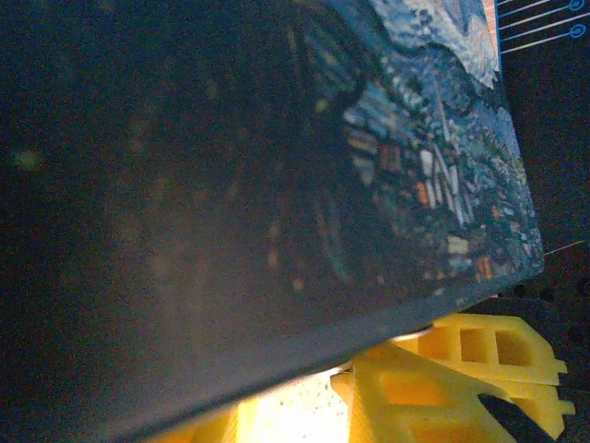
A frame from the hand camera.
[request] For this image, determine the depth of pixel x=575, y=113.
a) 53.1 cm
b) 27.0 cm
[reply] a) 53.1 cm
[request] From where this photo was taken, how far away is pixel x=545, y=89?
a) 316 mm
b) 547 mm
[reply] b) 547 mm
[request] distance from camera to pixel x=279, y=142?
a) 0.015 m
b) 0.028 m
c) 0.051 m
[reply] c) 0.051 m
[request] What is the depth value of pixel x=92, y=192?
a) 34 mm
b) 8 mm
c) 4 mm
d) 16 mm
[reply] a) 34 mm
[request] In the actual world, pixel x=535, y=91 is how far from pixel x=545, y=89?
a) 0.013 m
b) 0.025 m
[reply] a) 0.013 m
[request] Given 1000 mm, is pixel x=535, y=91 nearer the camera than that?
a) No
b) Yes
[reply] b) Yes
